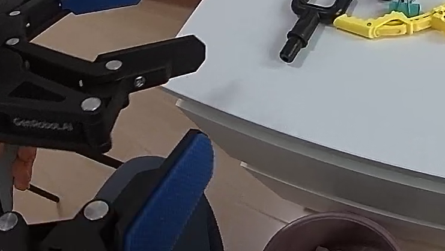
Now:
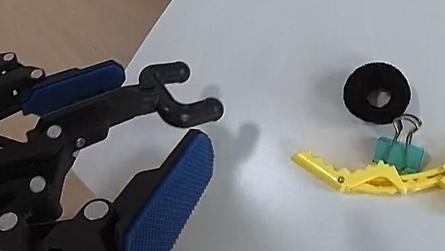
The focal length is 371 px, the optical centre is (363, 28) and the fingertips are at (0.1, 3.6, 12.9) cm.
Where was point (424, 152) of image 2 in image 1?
[420, 6]
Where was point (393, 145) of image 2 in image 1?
[399, 4]
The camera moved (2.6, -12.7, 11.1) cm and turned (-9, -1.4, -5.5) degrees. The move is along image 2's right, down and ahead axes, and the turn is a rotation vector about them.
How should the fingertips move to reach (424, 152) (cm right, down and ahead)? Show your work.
In image 1: (420, 6)
Lens distortion: small
Corrected for the turn = (420, 6) rotated by (9, 1.4, 5.5) degrees = (435, -47)
Disparity in y = -47 - 152 = -199 px
Pixels from centre = -47 - 28 = -75 px
Depth = (focal length * move down - pixels from centre * move ahead) / disparity = (371 * (-12.7) - (-75) * 11.1) / (-199) = (-4711.7 - (-832.5)) / (-199) = -3879.2 / (-199) = 19.5 cm
Right of the camera ≈ 3.3 cm
Down from the camera ≈ 6.8 cm
Offset = (right, down, depth) - fingertips = (3.3, 6.8, 19.5) - (0.1, 3.6, 12.9) = (3.2, 3.2, 6.6) cm
Between the fingers? no
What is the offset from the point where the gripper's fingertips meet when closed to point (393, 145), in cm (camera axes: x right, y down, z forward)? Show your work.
In image 1: (399, 4)
Lens distortion: small
Corrected for the turn = (399, 4) rotated by (9, 1.4, 5.5) degrees = (414, -52)
Disparity in y = -52 - 145 = -197 px
Pixels from centre = -52 - 28 = -80 px
Depth = (focal length * move down - pixels from centre * move ahead) / disparity = (371 * (-12.7) - (-80) * 11.1) / (-197) = (-4711.7 - (-888)) / (-197) = -3823.7 / (-197) = 19.4 cm
Right of the camera ≈ 1.6 cm
Down from the camera ≈ 6.4 cm
Offset = (right, down, depth) - fingertips = (1.6, 6.4, 19.4) - (0.1, 3.6, 12.9) = (1.5, 2.8, 6.5) cm
Between the fingers? no
